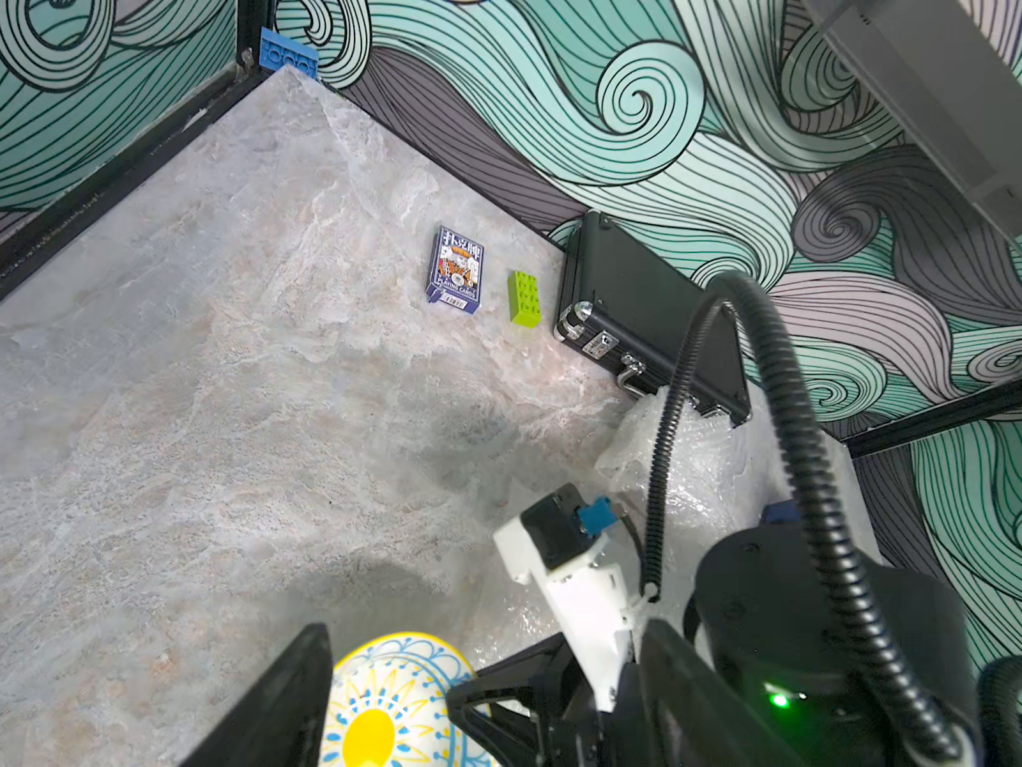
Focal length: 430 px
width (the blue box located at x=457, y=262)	60 millimetres
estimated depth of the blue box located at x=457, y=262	491 millimetres
